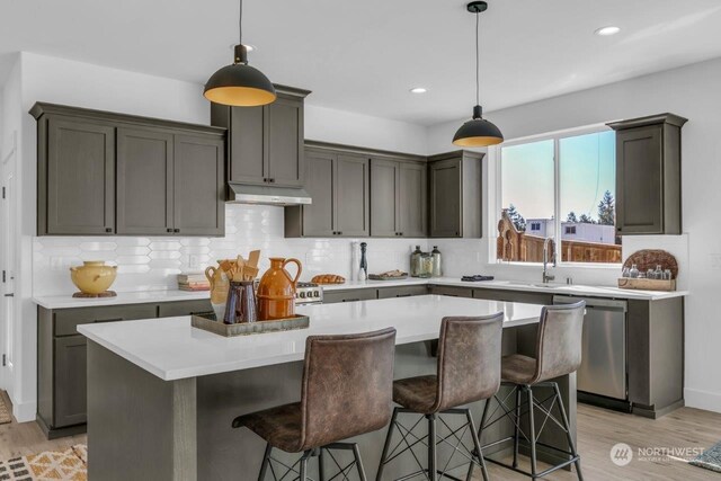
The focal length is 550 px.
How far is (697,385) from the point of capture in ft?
14.6

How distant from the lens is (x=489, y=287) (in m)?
5.24

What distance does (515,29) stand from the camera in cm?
373

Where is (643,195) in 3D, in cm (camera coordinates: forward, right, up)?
(447, 232, 37)

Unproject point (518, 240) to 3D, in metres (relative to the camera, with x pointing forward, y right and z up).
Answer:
(5.96, 1.73, 0.00)

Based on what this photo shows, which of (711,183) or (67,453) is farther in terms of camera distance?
(711,183)

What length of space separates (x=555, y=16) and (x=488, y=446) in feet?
8.84

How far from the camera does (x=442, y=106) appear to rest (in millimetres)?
5879

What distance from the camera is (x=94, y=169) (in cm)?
413

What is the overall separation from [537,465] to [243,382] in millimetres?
1983

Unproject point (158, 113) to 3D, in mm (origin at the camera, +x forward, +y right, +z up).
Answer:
(4758, -1764, 1110)

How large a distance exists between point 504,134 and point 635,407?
9.95 ft

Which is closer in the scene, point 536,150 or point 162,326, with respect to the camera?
point 162,326

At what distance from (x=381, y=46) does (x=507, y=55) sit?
1.00m

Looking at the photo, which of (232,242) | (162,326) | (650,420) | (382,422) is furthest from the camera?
(232,242)

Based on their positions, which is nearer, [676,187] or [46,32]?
[46,32]

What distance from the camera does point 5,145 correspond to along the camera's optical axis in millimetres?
4781

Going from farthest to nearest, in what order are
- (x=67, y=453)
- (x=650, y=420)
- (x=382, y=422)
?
(x=650, y=420), (x=67, y=453), (x=382, y=422)

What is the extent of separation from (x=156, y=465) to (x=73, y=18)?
2.98 meters

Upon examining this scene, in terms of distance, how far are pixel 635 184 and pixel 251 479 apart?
3823 millimetres

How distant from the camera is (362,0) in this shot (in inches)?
130

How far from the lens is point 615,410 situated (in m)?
4.35

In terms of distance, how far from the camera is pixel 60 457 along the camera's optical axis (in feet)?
11.2
